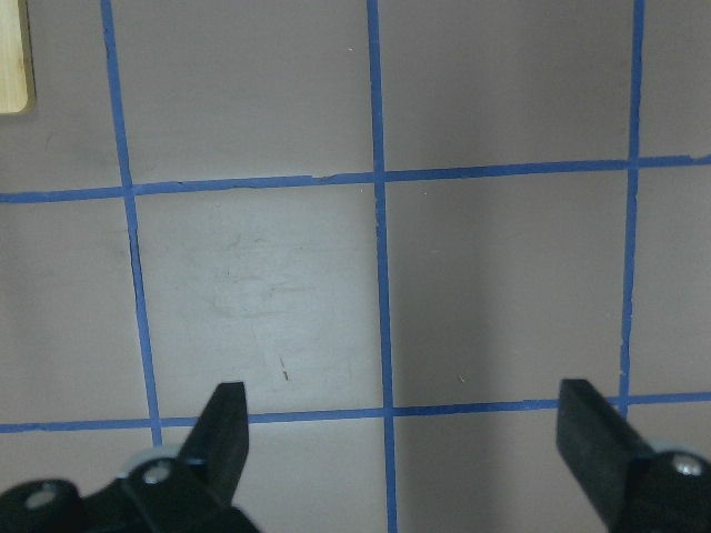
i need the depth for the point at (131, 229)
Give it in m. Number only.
0.494
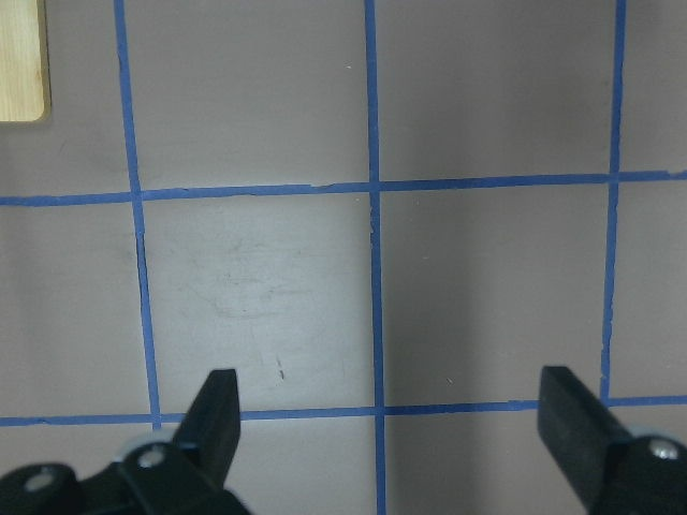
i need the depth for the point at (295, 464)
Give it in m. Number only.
0.527
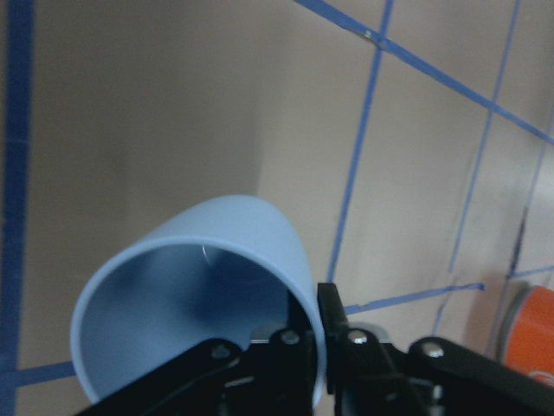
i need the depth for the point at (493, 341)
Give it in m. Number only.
0.542
